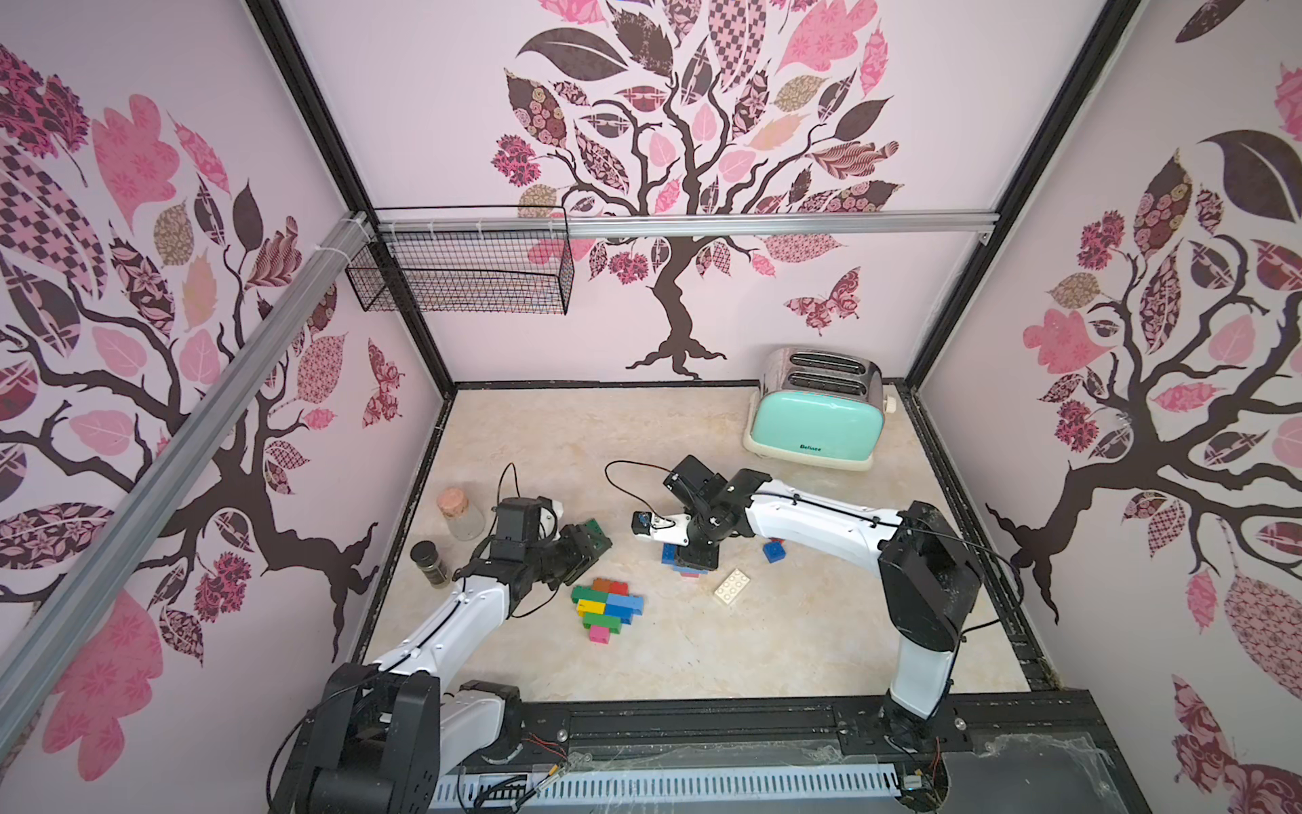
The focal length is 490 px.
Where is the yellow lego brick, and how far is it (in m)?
(583, 607), 0.852 m
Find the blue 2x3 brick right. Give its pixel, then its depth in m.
(625, 614), 0.850 m
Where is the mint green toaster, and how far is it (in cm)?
(824, 408), 95.7 cm
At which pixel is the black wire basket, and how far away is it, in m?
(458, 261), 0.968 m
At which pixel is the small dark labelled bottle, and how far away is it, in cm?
(424, 553), 83.8 cm
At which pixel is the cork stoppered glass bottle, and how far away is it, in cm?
(464, 519), 91.7 cm
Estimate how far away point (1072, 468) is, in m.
0.817
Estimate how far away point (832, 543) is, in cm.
54.8
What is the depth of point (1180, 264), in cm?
64.2
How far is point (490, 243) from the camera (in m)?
0.937
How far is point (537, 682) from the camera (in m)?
0.805
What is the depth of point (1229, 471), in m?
0.588
